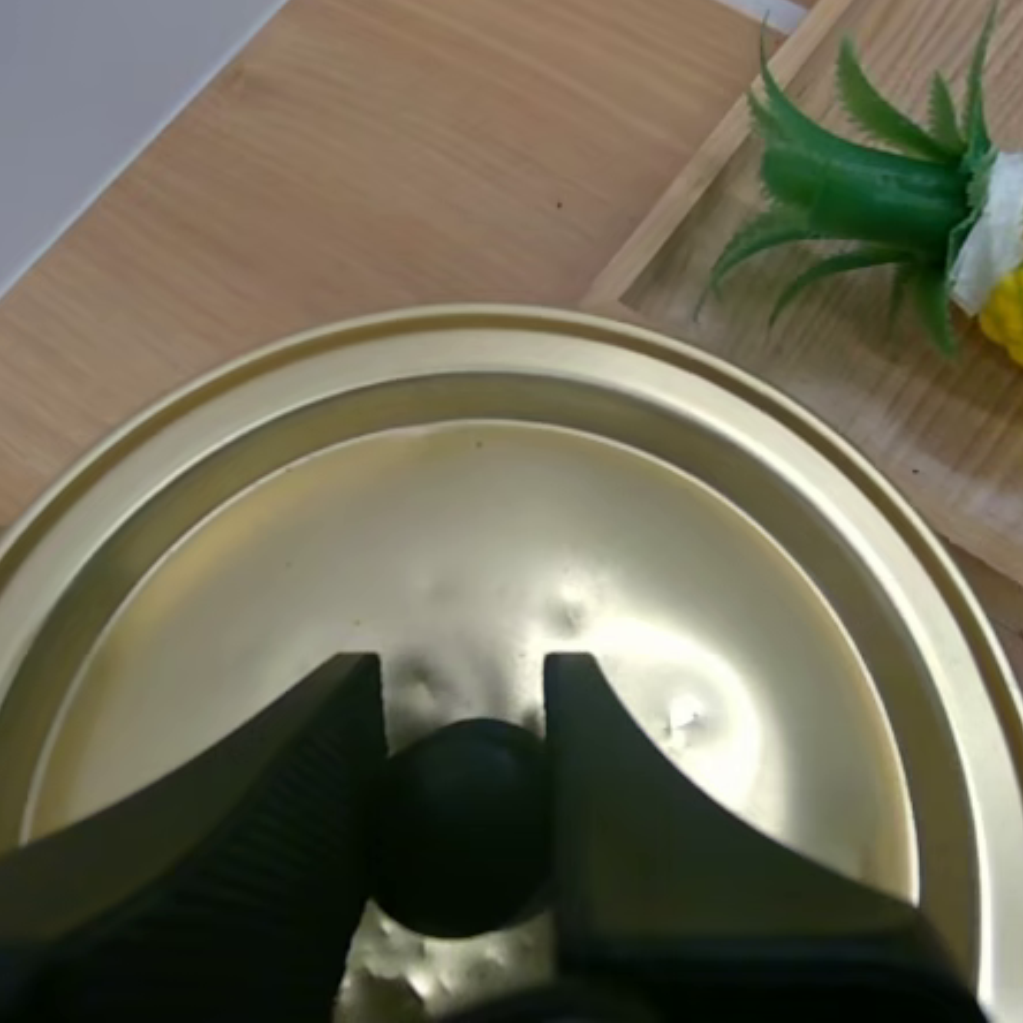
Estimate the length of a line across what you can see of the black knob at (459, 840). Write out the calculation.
Real span ~ 2.6 cm
Edges: (459, 722), (459, 936)
Span in pixels = 936 - 722 = 214 px
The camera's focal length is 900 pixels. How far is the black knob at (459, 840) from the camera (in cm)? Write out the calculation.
Distance from the camera = focal length * real span / span in pixels = 900 * 2.6 / 214 = 10.9 cm
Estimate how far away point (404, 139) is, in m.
0.269
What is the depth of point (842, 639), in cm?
14.2
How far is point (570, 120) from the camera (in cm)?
26.8
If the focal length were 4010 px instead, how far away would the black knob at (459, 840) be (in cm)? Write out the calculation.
Distance from the camera = focal length * real span / span in pixels = 4010 * 2.6 / 214 = 48.7 cm
